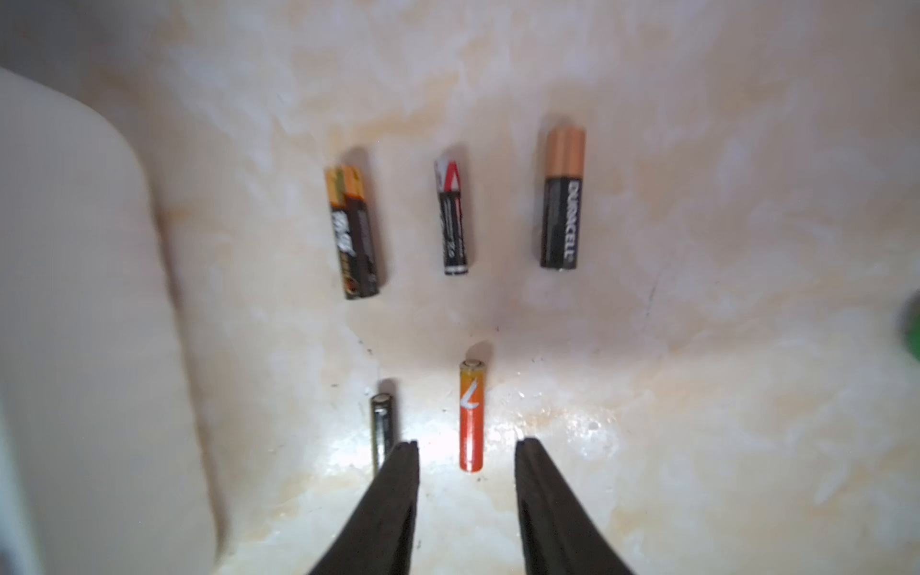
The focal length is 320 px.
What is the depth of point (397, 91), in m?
0.132
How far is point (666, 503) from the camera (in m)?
0.140
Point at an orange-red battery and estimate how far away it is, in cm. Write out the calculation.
Pixel: (470, 419)
Edge pixels: (469, 472), (473, 359)
Apparent size = √((473 - 469)² + (472 - 359)²) = 113 px
True size ≈ 4.5 cm
Distance from the camera = focal length · true size / apparent size = 320 · 4.5 / 113 = 12.7 cm
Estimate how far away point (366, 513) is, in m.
0.067
